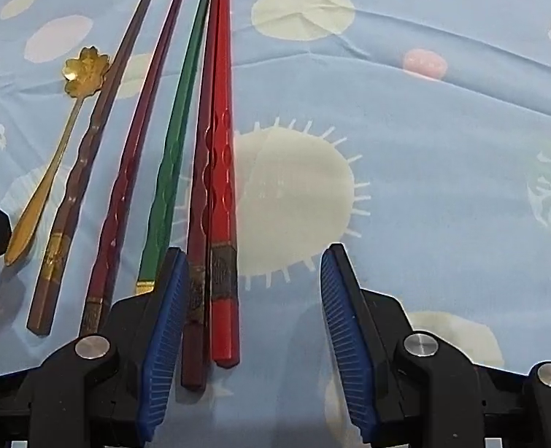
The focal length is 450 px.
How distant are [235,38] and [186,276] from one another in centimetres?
13.6

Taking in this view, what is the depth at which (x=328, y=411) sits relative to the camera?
12.2 centimetres

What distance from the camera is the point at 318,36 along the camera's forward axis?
0.197 m

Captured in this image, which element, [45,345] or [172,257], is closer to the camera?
[172,257]

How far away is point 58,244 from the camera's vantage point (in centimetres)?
15.8

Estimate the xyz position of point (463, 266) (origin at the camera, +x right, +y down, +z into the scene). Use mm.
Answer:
(60, 15, 136)

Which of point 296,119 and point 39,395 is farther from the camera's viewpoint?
point 296,119

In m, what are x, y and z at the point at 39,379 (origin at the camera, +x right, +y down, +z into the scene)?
(-0.041, 0.029, 0.070)

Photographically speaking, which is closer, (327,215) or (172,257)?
(172,257)

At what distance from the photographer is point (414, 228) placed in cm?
14.5

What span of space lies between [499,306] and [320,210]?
0.068 meters

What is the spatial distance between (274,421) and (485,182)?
4.14 inches

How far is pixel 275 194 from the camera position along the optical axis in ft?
0.525

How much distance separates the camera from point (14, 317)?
0.150 m

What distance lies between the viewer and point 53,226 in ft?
0.544

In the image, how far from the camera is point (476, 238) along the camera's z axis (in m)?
0.139

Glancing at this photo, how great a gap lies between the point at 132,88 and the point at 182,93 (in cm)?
2.9

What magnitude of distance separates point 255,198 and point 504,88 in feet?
0.369

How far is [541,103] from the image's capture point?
159 mm

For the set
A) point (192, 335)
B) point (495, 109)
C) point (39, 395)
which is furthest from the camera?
point (495, 109)

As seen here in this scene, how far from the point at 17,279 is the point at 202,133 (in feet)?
0.316

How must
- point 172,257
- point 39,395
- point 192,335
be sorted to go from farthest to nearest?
point 192,335 → point 172,257 → point 39,395

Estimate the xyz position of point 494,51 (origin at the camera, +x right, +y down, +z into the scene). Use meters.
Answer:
(0.100, -0.074, 0.176)
